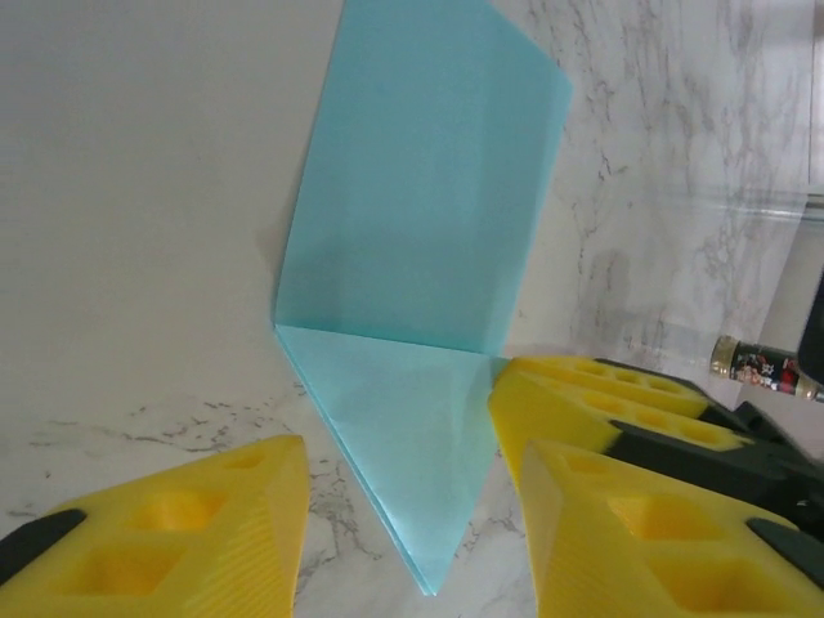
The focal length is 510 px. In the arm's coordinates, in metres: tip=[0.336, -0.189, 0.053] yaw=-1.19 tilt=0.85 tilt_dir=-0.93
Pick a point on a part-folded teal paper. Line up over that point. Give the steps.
Part-folded teal paper: at (439, 125)
Where the gripper would land: (285, 390)
Offset right in the image ≈ 0.054 m
Offset up in the image ≈ 0.061 m
Image right, in the arm's axes = (cos(yaw), sin(yaw)) = (cos(-1.19), sin(-1.19)) = (0.372, -0.928)
Image up, in the arm's axes = (-sin(yaw), cos(yaw)) = (0.928, 0.372)
Move = offset right * image right + offset up * image up = 0.054 * (0.372, -0.928) + 0.061 * (0.928, 0.372) = (0.077, -0.027) m
New position = tip + move = (0.336, -0.189) + (0.077, -0.027) = (0.413, -0.216) m
Distance to move = sqrt(0.077^2 + (-0.027)^2) = 0.082 m
Lined up before the move (within 0.02 m)? 0.082 >= 0.02, so no
